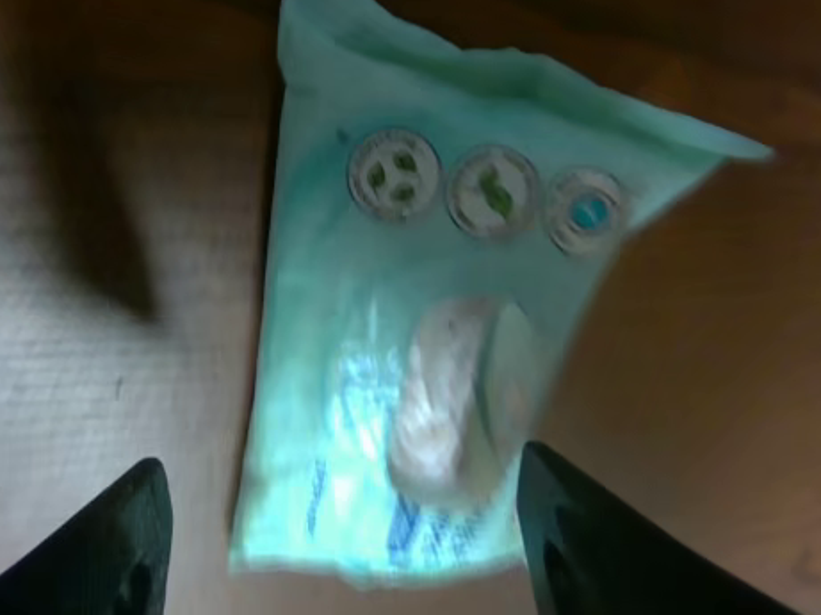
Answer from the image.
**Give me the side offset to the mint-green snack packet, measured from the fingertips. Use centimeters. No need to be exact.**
3 centimeters to the right

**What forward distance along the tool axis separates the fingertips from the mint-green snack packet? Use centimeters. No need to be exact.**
4 centimeters

